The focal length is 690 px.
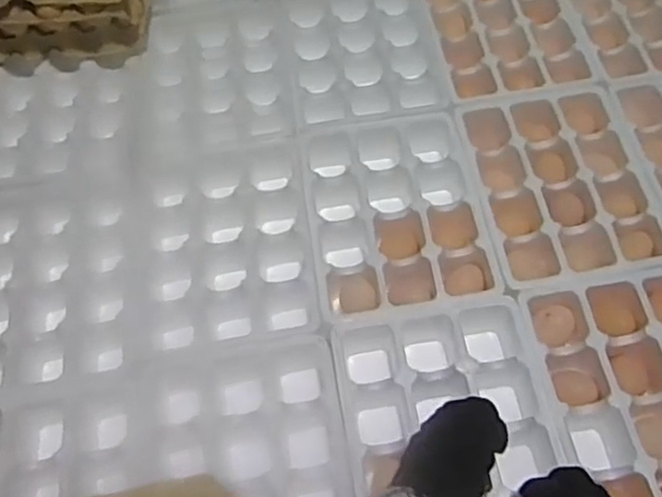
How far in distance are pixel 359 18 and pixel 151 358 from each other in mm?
509

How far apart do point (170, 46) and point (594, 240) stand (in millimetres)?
566

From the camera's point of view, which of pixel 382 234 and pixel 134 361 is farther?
pixel 382 234

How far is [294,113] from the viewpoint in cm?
82.0

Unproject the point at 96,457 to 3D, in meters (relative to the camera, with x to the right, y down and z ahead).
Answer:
(-0.215, 0.190, 0.649)

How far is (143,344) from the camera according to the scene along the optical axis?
689mm

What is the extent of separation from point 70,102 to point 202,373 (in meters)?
0.402

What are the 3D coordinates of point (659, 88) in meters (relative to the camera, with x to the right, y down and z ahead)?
(0.386, -0.189, 0.794)

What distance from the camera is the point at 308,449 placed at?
65.1 cm

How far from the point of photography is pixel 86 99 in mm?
851

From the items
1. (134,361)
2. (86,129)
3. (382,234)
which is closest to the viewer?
(134,361)

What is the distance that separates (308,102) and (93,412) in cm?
41.8

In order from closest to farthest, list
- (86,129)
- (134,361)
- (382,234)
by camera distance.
1. (134,361)
2. (382,234)
3. (86,129)

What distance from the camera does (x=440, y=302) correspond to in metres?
0.674

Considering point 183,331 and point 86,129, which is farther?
point 86,129

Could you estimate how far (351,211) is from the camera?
0.755 m

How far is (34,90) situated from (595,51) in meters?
0.701

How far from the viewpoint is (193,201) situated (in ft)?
2.516

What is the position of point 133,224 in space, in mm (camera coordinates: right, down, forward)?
(-217, -29, 762)

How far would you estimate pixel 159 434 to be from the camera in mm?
654

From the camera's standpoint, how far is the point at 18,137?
0.828 m

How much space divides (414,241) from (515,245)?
0.349 feet

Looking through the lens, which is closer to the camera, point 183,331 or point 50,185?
point 183,331
